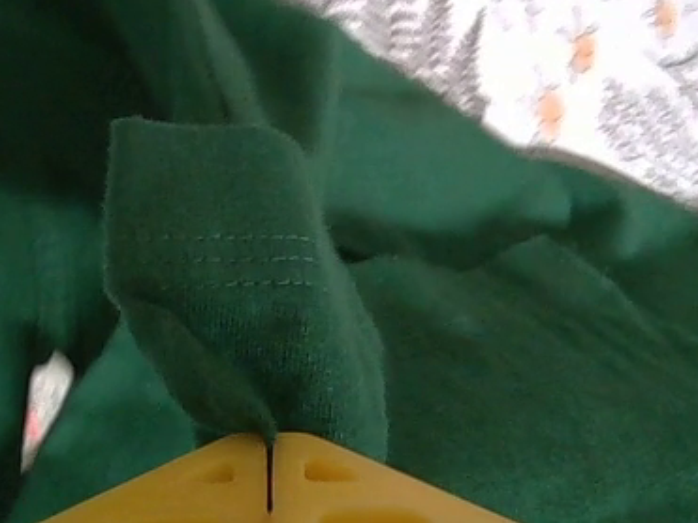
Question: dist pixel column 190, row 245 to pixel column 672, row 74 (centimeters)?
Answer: 31.7

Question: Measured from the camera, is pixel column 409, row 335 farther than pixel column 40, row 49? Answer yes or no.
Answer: yes

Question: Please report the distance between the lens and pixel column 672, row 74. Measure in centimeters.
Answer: 34.8

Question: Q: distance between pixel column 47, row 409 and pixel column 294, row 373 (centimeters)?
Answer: 11.1

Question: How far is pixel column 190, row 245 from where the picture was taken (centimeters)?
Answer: 9.2

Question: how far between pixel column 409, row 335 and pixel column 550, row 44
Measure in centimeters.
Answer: 14.7

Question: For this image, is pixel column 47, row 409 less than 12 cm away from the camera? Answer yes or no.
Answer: no

